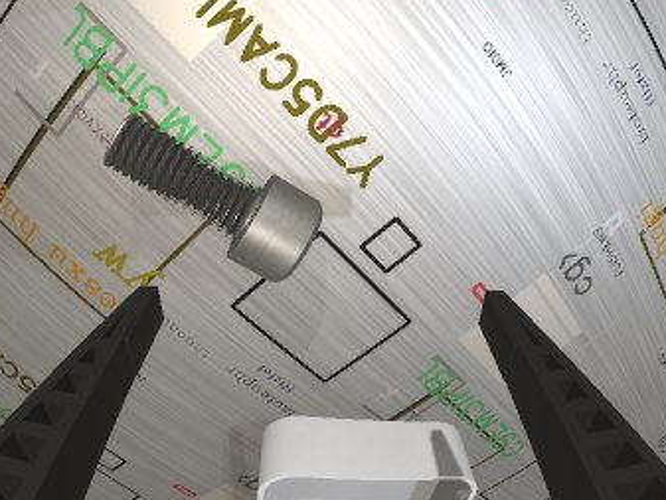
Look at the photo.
**Question:** Distance from camera to the bolt at 263,224: does it exceed 300 mm?
**Answer:** Nope.

**Question:** Along the viewing direction, how far away is the spot at pixel 621,85 in mm? No need to be exact.
**Answer:** Approx. 149 mm.

**Question:** Estimate the distance from the camera to the spot at pixel 599,285. Answer in mm. No need to be exact.
**Answer:** Approx. 189 mm.

**Question:** How far away from the viewer does the spot at pixel 327,295 sit in mm? No need to be exact.
**Answer:** Approx. 182 mm.

**Question:** How far apart are the bolt at 263,224 and the spot at pixel 441,190 in real space, point to point in mm? No need to be exact.
**Answer:** Approx. 68 mm.

**Question:** What distance is the spot at pixel 593,323 from the camera at in mm? No need to be exact.
**Answer:** Approx. 198 mm.

**Question:** Determine whether the spot at pixel 129,107 is located at a distance greater than 300 mm from the camera.
**Answer:** Nope.

